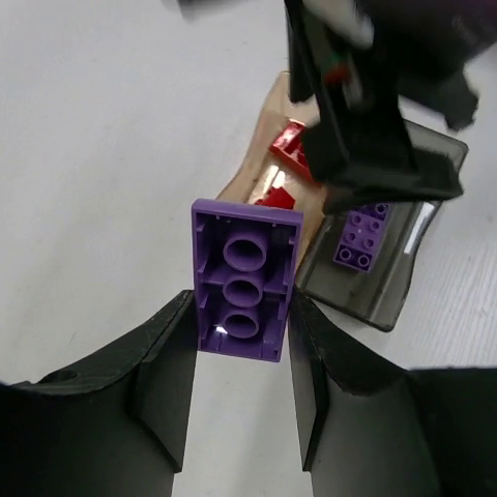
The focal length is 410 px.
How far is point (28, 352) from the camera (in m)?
0.360
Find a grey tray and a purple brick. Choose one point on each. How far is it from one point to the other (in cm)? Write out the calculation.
Grey tray: at (373, 297), depth ~ 35.4 cm
Purple brick: at (244, 243), depth ~ 12.9 cm
Gap across the image ~ 11.3 cm
Depth gap = 35.4 - 12.9 = 22.5 cm
Straight-line distance = sqrt(gap across the image**2 + depth gap**2) = sqrt(11.3**2 + 22.5**2) = 25.2 cm
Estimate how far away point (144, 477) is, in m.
0.080
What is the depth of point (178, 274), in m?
0.366
